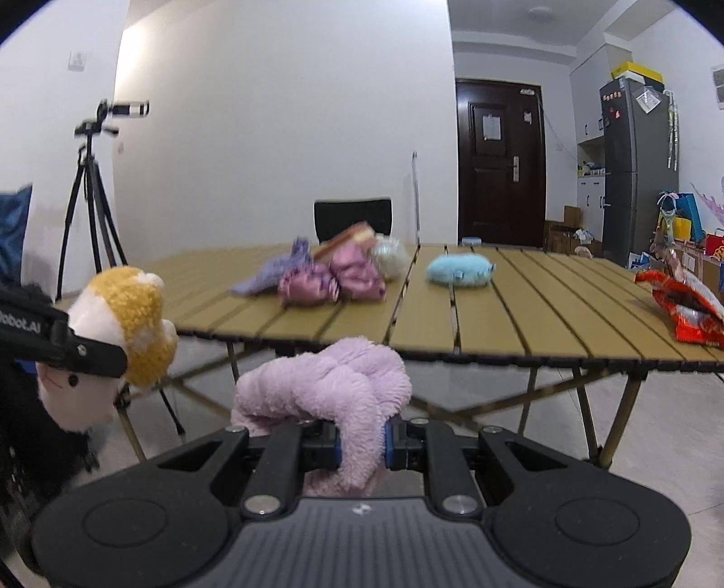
Q1. the depth at the surface at <249, 342>?
A1. 30 cm

Q2. Could you estimate how far the surface at <550, 437> is from the camera?
A2. 81 cm

Q3. What's the z-distance of the surface at <280, 130> from the camera?
A3. 183 cm

Q4. The surface at <423, 370> is how far from the camera?
A4. 122 cm

